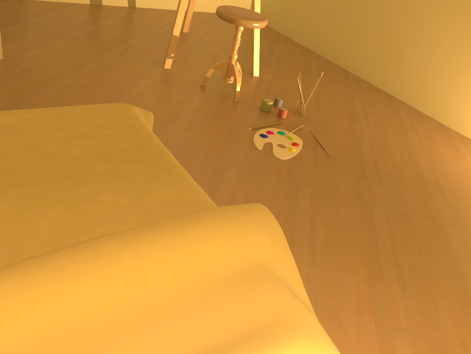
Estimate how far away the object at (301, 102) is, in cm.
288.4
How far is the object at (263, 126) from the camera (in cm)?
263.5
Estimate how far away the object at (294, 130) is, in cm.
266.8
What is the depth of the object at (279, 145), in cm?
248.9
